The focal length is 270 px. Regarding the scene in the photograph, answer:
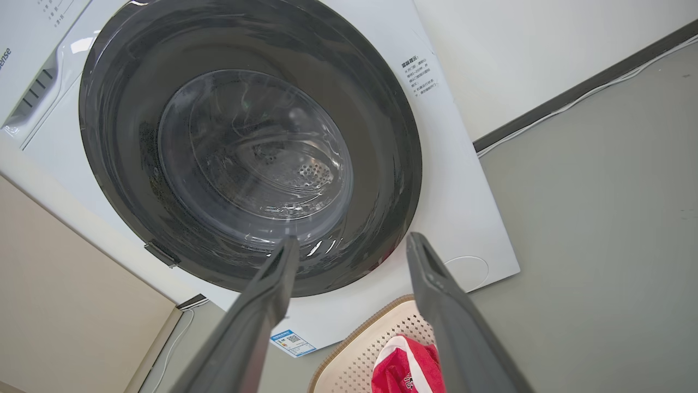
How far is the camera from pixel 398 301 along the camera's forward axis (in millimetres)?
493

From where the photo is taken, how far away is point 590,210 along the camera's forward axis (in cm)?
55.2

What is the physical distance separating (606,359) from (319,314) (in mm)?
505

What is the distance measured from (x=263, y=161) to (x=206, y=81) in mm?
147

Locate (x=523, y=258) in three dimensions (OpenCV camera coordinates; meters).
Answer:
(0.378, 0.133, 0.566)

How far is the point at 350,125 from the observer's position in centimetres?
34.4

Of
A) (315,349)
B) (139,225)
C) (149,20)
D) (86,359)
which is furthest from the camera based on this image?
(86,359)

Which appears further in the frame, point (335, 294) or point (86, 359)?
point (86, 359)

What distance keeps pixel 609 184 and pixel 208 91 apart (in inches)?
31.85

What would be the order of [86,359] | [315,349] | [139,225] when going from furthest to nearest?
[86,359]
[315,349]
[139,225]

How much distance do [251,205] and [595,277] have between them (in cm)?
63.8

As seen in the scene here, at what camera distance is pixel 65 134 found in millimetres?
372

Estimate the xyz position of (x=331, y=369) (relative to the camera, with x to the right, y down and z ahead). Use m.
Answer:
(-0.032, 0.323, 0.492)

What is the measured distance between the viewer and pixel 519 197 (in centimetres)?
68.4

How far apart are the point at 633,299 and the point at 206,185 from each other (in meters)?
0.736

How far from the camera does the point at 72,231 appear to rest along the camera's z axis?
3.666 feet

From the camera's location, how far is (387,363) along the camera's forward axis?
0.474m

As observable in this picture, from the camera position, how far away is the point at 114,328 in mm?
1127

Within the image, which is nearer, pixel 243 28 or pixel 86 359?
pixel 243 28

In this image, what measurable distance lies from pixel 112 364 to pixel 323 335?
3.675 ft

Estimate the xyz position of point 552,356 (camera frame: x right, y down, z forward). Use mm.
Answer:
(334, 261, 419)

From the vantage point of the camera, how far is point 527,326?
1.547ft

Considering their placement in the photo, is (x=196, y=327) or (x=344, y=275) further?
(x=196, y=327)
